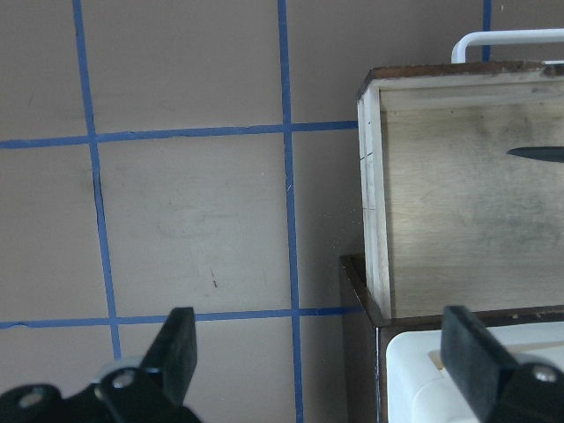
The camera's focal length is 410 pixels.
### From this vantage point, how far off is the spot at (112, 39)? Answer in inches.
19.1 inches, roughly.

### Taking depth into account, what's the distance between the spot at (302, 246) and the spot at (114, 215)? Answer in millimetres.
I get 241 millimetres.

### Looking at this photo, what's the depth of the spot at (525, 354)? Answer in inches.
Roughly 10.7 inches from the viewpoint.

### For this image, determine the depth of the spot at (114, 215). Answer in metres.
Approximately 0.518 metres.

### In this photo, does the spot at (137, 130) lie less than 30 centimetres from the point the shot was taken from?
nope

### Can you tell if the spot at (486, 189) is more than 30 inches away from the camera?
nope

